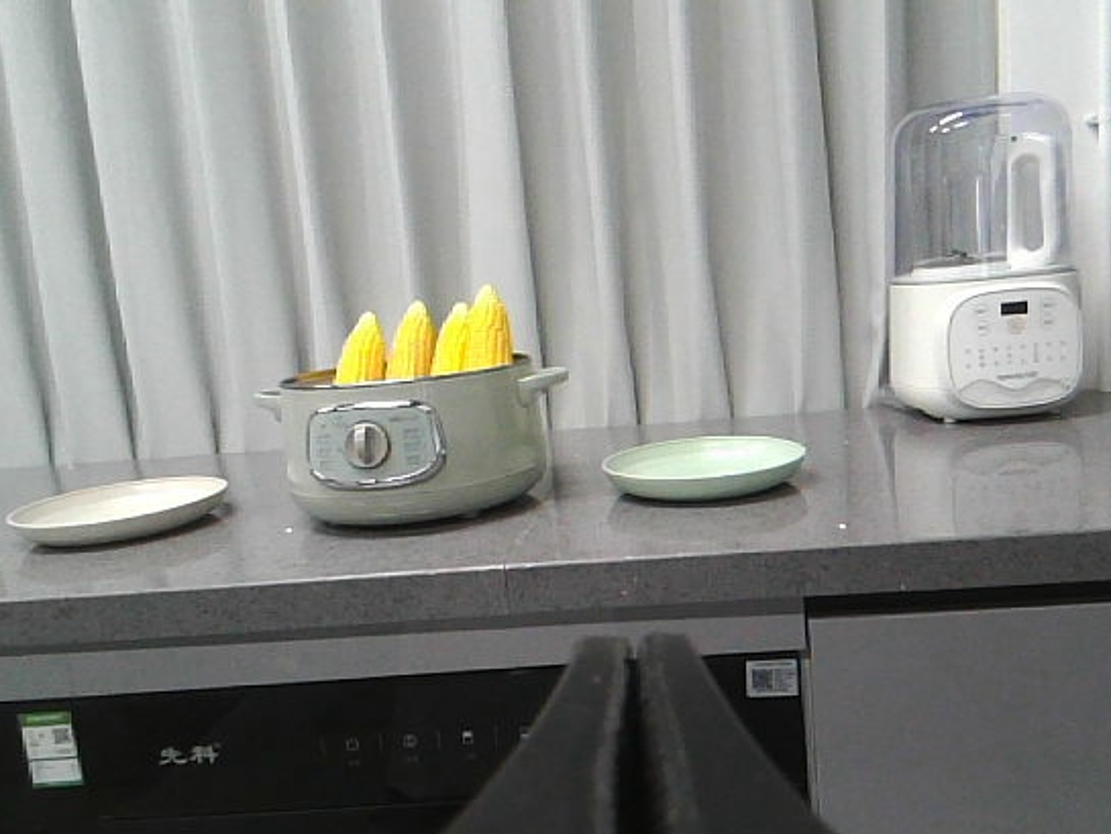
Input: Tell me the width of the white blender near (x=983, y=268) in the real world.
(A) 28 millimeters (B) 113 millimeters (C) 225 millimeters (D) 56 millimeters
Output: (C)
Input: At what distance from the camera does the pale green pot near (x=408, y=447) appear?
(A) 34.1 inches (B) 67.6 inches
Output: (A)
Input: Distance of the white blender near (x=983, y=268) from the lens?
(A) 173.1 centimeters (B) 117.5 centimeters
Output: (B)
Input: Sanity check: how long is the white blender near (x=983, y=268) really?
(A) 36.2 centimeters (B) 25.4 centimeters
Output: (A)
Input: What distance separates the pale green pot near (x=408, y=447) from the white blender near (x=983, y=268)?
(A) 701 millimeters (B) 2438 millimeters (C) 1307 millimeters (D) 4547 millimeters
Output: (A)
